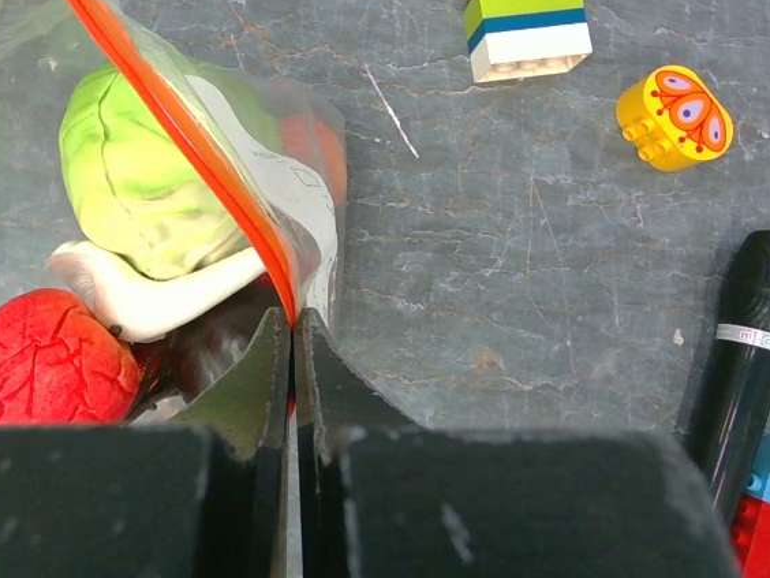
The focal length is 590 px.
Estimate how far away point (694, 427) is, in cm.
35.1
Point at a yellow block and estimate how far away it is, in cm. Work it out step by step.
Position in the image: (676, 116)
Edges: (641, 81), (704, 161)
Apparent size = sqrt((704 - 641)**2 + (161 - 81)**2) = 102 px
Actual size ~ 6.0 cm
Depth = focal length * actual size / apparent size = 590 * 6.0 / 102 = 34.7 cm
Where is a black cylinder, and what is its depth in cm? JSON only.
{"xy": [754, 332], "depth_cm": 33.7}
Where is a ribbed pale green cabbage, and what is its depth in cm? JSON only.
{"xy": [134, 182], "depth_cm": 21.0}
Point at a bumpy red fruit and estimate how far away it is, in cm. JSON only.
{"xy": [38, 360], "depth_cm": 20.3}
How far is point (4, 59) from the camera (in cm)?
37.6
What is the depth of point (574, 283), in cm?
37.1
